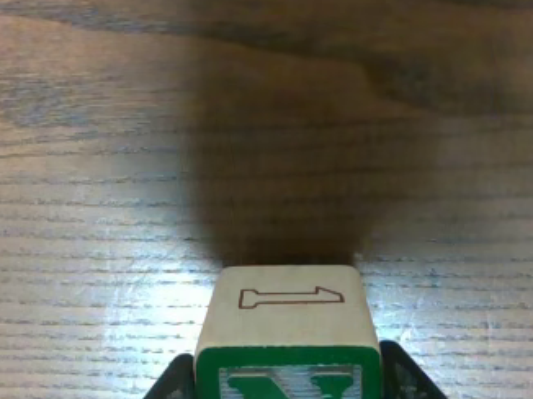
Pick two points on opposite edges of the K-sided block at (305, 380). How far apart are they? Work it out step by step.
Real size ≈ 2.8 cm
Endpoints: (197, 380), (380, 380)
Size in pixels = 380 − 197 = 183 px
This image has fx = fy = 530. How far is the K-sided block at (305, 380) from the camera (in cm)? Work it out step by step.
Distance = focal length × real size / size in pixels = 530 × 2.8 / 183 = 8.1 cm
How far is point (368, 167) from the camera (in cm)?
11.3
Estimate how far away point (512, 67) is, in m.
0.107
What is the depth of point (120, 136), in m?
0.115
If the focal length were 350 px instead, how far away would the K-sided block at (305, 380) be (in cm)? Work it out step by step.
Distance = focal length × real size / size in pixels = 350 × 2.8 / 183 = 5.4 cm
